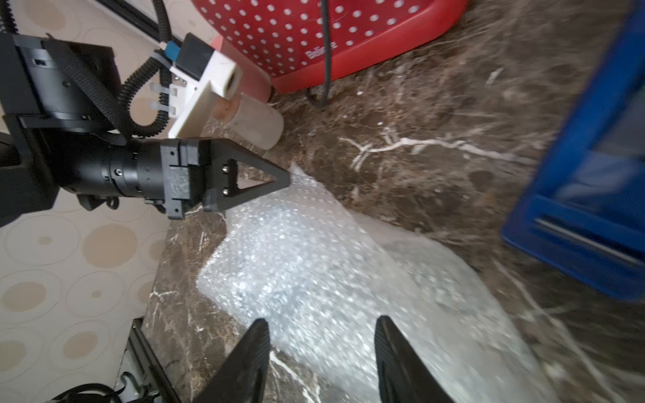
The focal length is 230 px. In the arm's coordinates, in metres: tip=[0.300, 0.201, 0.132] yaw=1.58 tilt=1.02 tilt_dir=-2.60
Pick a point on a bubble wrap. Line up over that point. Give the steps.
Bubble wrap: pixel (299, 269)
Where the gripper would land: (418, 311)
Gap right in the image ≈ -0.068 m
Gap up in the image ≈ 0.029 m
Image right, in the arm's axes = (cos(yaw), sin(yaw)) = (cos(1.58), sin(1.58)) = (-0.009, 1.000)
Image up, in the arm's axes = (-sin(yaw), cos(yaw)) = (-1.000, -0.009)
Move = gap right × image right + gap up × image up = -0.068 × (-0.009, 1.000) + 0.029 × (-1.000, -0.009) = (-0.028, -0.068) m
New position = tip + move = (0.300, 0.201) + (-0.028, -0.068) = (0.272, 0.133) m
Length of the move = √((-0.028)² + (-0.068)²) = 0.074 m
Lined up already (within 0.02 m)? 0.074 ≥ 0.02, so no
